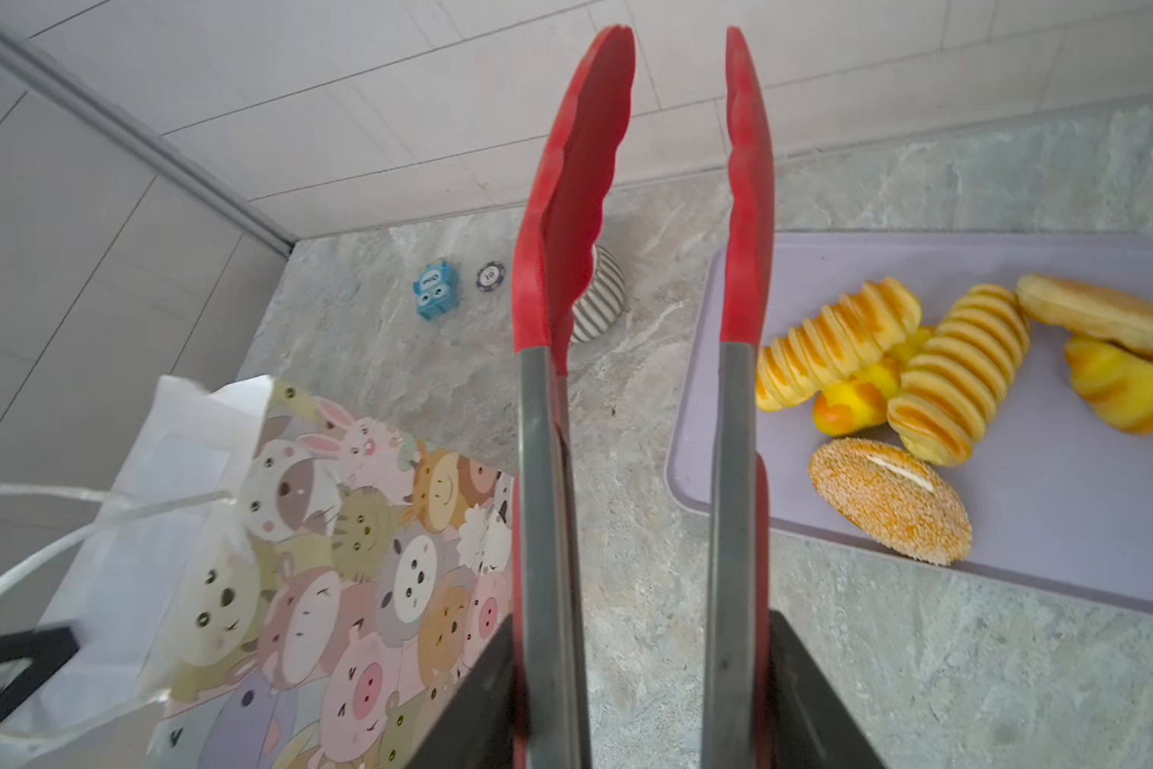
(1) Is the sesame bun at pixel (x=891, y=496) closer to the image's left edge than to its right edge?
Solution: no
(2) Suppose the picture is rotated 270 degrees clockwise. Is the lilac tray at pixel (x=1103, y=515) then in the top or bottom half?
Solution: top
